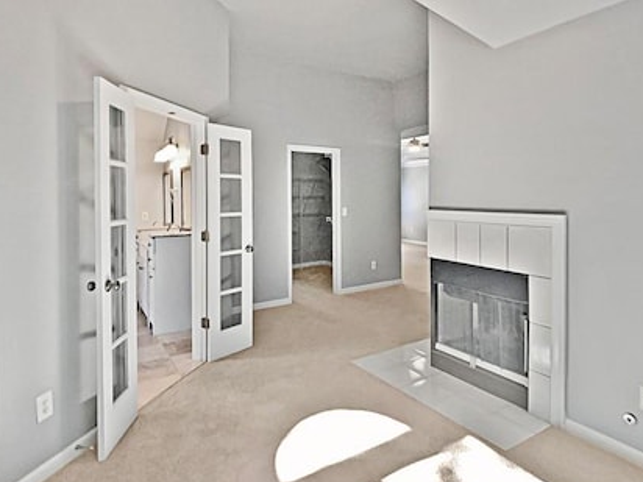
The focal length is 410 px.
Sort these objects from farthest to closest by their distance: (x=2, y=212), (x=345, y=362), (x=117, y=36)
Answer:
(x=345, y=362) > (x=117, y=36) > (x=2, y=212)

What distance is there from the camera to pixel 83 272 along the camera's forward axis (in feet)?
7.72

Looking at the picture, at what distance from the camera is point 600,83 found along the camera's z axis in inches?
81.4

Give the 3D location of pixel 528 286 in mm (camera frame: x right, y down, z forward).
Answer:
(1319, 274, 2562)

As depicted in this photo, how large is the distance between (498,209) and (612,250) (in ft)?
2.41

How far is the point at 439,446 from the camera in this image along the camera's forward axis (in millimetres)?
2334

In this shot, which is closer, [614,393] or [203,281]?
[614,393]

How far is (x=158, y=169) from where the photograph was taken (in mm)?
6241

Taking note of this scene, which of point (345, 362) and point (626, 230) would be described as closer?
point (626, 230)

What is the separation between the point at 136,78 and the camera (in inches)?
104

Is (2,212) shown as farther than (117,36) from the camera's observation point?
No

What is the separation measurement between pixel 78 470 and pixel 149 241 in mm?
2389

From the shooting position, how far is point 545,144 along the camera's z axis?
236 cm

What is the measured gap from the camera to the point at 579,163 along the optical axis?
7.23ft

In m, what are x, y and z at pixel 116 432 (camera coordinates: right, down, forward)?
(-1.10, 1.03, 2.50)

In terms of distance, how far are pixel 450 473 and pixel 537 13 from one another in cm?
250

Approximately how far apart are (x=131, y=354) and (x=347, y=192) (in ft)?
12.3

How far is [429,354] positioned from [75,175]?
2802mm

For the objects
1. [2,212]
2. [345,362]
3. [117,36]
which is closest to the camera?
[2,212]

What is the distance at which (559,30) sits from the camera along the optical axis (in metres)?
2.22

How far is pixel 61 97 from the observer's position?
6.99ft

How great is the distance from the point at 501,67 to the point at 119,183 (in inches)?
98.4

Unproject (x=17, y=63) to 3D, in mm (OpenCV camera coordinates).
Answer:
(-1354, -814, 1911)
